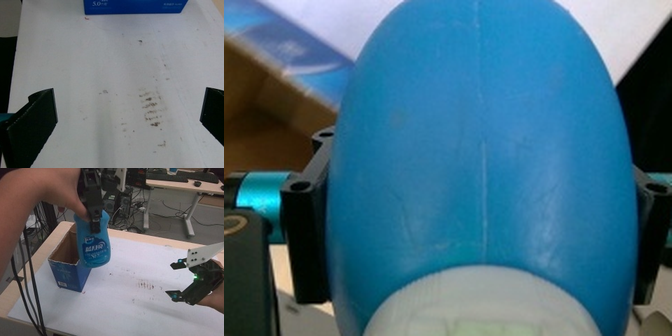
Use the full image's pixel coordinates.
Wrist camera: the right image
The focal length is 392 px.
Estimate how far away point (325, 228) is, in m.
0.083
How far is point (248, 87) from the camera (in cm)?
34.1
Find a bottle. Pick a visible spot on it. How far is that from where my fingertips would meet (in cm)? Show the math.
Where the fingertips would meet: pixel (459, 169), depth ≈ 11.4 cm
Bottle: pixel (480, 135), depth ≈ 6.8 cm
Forward = object depth - fingertip depth = 6.8 - 11.4 = -4.6 cm
Right of the fingertips ≈ 0.0 cm
Down from the fingertips ≈ -0.9 cm
Distance = sqrt(forward^2 + right^2 + down^2) = sqrt((-4.6)^2 + 0.0^2 + (-0.9)^2) = 4.7 cm
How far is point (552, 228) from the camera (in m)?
0.065
